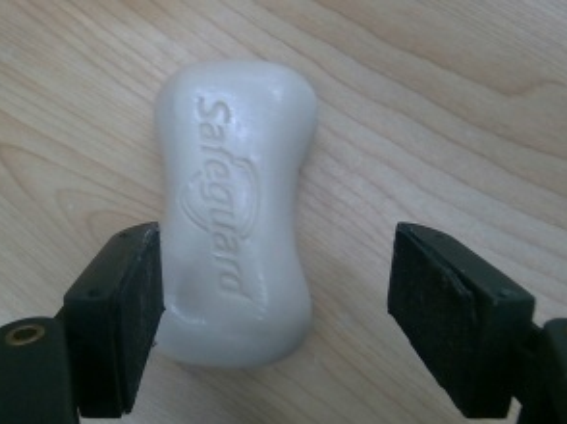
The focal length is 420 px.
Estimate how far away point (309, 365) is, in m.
0.138
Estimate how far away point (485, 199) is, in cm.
13.9
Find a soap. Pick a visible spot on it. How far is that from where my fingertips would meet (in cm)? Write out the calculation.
Where the fingertips would meet: pixel (277, 255), depth ≈ 11.2 cm
Soap: pixel (234, 110), depth ≈ 11.8 cm
Ahead = object depth − fingertip depth = 11.8 − 11.2 = 0.6 cm
Right of the fingertips ≈ -1.2 cm
Down from the fingertips ≈ -4.0 cm
Total distance = √(ahead² + right² + down²) = √(0.6² + (-1.2)² + (-4.0)²) = 4.2 cm
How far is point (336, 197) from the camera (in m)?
0.143
